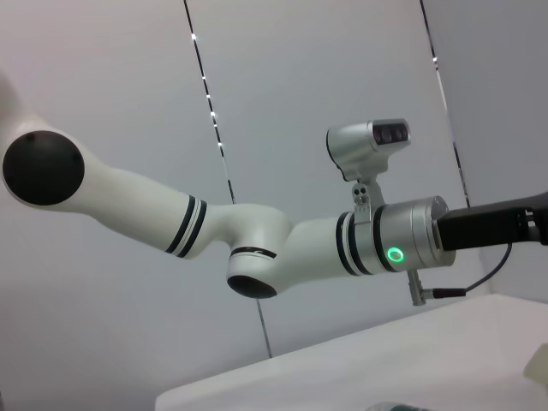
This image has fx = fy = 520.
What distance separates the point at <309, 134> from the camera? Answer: That's 899 millimetres.
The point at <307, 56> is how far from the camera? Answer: 900 millimetres from the camera.
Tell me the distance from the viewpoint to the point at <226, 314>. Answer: 879 millimetres from the camera.
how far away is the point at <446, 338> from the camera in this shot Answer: Looks like 746 millimetres.
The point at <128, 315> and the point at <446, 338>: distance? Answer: 499 millimetres or so.
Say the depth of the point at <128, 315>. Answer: The point at <128, 315> sits about 858 millimetres away.
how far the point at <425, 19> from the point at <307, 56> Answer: The distance is about 220 millimetres.
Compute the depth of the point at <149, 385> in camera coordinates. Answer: Estimated at 858 millimetres.
